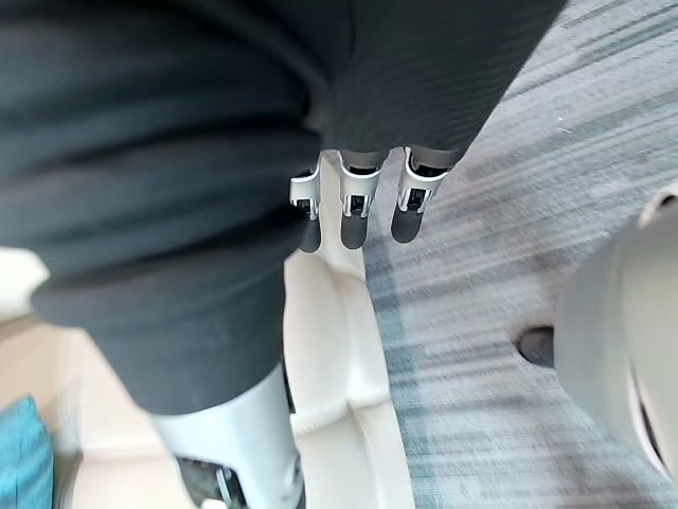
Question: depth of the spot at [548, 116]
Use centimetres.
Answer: 52.6

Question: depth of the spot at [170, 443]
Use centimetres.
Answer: 6.4

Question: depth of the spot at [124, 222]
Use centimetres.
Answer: 4.5

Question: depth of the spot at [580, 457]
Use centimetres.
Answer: 46.3

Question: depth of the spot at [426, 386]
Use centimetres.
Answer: 56.2

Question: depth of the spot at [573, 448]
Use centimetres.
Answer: 46.8

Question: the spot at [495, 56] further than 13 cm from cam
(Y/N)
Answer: N

